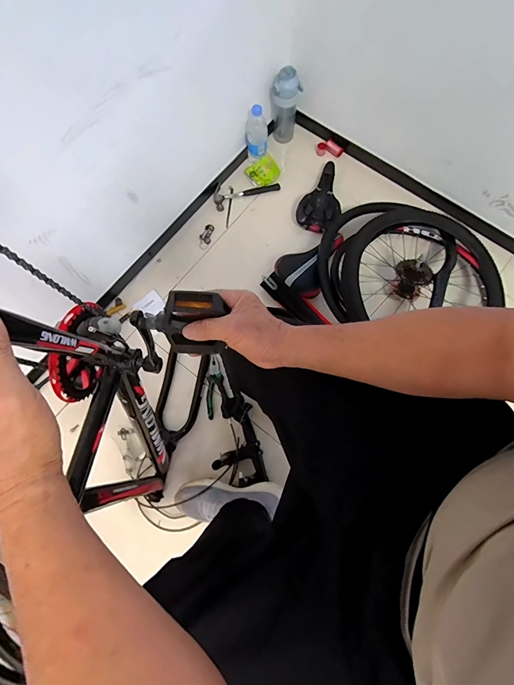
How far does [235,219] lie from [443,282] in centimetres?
67.0

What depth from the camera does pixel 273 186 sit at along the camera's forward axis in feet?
3.872

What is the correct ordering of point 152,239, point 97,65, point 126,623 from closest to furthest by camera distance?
point 126,623 → point 97,65 → point 152,239

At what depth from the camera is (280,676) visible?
0.384m

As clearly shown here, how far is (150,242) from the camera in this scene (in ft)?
3.559

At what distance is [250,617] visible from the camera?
0.403m

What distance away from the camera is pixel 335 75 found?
1022mm

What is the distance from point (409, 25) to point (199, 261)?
2.590ft

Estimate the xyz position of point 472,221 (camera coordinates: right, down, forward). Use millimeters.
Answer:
(683, -382, 1099)

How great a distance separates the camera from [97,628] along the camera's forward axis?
0.637 ft

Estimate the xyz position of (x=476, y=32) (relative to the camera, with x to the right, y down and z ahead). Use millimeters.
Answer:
(460, -650, 729)

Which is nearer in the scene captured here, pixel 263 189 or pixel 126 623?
pixel 126 623

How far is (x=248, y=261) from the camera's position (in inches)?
44.91

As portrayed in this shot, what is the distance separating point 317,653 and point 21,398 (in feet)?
1.294

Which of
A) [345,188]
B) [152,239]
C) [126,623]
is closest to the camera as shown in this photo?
[126,623]

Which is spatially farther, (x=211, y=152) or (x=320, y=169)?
(x=320, y=169)

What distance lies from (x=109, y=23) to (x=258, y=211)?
58.3cm

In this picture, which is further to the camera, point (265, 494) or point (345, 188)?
point (345, 188)

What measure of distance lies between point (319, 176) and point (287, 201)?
15.9 cm

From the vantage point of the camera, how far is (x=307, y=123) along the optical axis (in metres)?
1.208

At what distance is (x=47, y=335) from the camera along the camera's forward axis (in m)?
0.299

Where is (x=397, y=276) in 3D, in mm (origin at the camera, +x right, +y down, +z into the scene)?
(407, -190, 1010)

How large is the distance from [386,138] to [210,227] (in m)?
0.629
